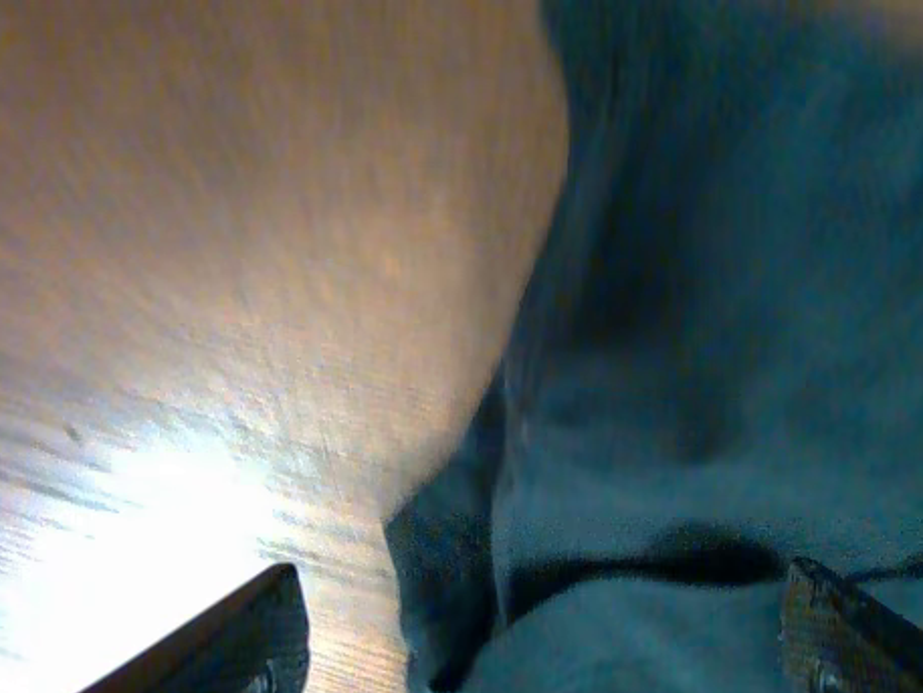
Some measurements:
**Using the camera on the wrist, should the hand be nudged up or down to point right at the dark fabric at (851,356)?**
up

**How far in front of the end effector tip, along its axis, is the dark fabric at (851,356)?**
5.1 cm

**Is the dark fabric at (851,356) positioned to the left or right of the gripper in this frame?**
right

